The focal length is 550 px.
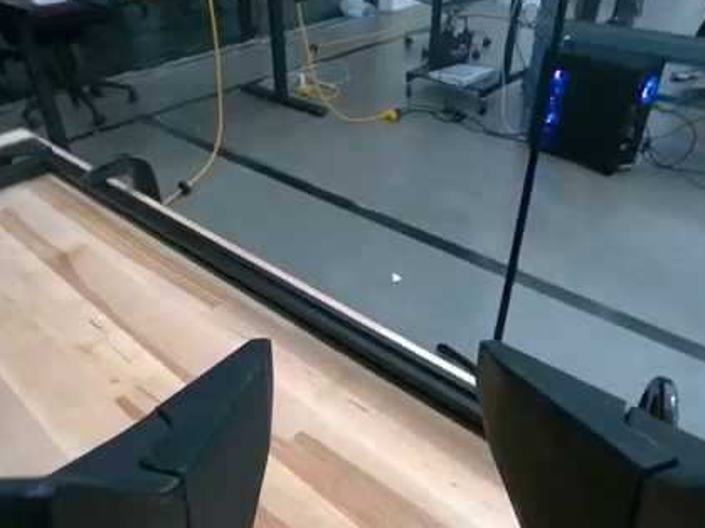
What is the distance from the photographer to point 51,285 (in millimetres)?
486

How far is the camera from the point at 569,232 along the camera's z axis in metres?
2.256

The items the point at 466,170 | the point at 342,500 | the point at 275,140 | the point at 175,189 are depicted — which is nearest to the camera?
the point at 342,500

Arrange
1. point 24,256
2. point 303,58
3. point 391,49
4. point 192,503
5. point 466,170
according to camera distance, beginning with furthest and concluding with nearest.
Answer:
point 391,49 > point 303,58 > point 466,170 > point 24,256 > point 192,503

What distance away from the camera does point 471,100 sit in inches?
137.47

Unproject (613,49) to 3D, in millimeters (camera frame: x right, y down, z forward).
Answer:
(1257, -1035, 2674)

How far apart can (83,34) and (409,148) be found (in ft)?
6.802

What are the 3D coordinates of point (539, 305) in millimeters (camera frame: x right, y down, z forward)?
(630, 140, 1870)

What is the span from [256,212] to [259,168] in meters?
0.459

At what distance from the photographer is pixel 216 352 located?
0.417 metres

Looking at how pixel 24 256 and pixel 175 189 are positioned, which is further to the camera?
pixel 175 189

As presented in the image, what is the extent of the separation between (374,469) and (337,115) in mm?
3138

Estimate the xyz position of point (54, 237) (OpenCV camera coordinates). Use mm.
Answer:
(-307, -27, 550)

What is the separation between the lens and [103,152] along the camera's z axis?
2874 millimetres

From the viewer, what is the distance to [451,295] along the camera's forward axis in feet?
6.285

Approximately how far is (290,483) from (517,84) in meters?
3.622

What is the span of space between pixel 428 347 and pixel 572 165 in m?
1.591

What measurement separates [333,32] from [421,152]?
81.08 inches

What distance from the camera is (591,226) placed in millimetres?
2295

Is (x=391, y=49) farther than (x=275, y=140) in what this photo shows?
Yes

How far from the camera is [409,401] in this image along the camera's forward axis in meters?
0.379

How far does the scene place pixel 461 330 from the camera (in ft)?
5.794

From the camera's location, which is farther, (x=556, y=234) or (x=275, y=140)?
(x=275, y=140)
